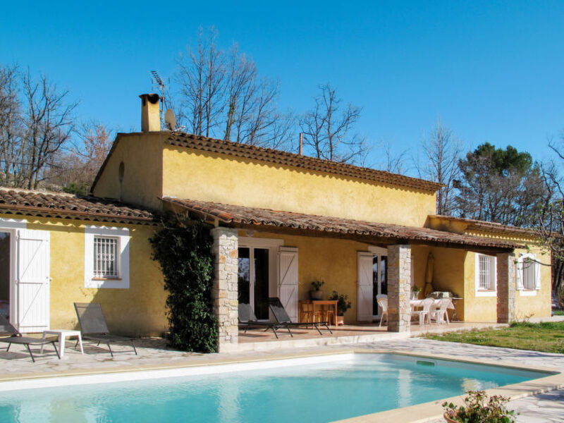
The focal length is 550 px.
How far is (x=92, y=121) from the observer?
30.3 m

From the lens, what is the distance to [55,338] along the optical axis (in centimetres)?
1052

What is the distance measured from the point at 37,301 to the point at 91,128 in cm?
2107

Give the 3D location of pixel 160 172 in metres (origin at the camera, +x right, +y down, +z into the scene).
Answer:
(-2.88, -0.93, 12.98)

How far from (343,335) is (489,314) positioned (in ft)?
26.7

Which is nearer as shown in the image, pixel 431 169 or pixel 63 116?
pixel 63 116

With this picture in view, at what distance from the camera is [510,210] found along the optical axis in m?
34.4

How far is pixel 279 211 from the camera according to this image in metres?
14.7

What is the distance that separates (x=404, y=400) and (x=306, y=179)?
28.2 ft

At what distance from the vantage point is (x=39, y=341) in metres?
9.00

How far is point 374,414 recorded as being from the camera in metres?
6.00

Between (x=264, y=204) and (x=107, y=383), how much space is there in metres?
7.39

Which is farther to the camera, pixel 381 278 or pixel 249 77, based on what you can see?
pixel 249 77

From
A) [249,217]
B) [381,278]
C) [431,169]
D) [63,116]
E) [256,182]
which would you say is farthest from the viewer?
[431,169]

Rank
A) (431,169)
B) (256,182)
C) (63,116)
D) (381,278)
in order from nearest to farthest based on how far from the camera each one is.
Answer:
(256,182) → (381,278) → (63,116) → (431,169)

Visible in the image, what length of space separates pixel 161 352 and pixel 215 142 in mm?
5553

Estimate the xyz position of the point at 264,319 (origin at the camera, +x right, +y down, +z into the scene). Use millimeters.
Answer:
(-485, 2920, 14797)

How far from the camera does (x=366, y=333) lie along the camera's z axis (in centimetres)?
1332

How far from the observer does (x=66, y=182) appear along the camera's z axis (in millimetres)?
28391

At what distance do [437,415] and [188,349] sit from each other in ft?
19.1

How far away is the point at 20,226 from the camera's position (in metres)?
10.7

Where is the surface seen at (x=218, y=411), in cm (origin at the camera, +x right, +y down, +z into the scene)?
(-85, 266, 729)
